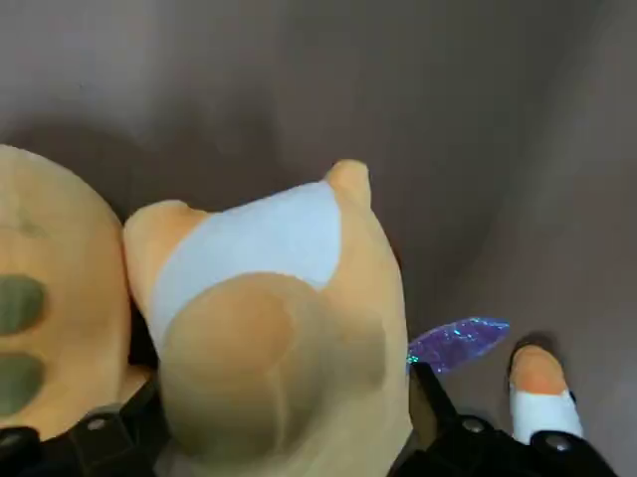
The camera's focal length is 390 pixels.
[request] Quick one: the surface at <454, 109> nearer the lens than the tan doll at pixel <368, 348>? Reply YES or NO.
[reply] NO.
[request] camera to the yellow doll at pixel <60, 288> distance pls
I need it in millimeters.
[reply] 137 mm, roughly.
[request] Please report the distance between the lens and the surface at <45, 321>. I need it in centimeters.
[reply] That's 13.1 cm.
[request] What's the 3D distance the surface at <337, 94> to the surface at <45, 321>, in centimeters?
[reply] Close to 17.0 cm.
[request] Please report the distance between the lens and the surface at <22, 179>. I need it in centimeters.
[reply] I'd say 14.5 cm.
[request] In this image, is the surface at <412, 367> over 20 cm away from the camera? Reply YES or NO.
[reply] NO.
